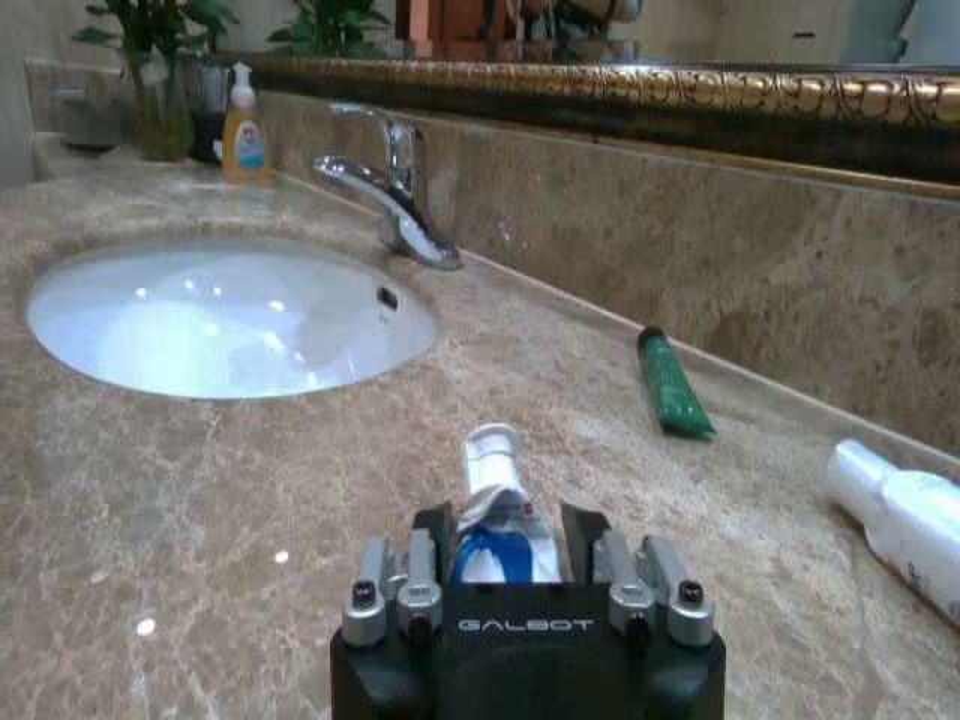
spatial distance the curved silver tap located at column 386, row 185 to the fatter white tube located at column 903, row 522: 20 inches
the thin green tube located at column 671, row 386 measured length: 3 inches
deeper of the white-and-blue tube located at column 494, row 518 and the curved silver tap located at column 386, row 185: the curved silver tap
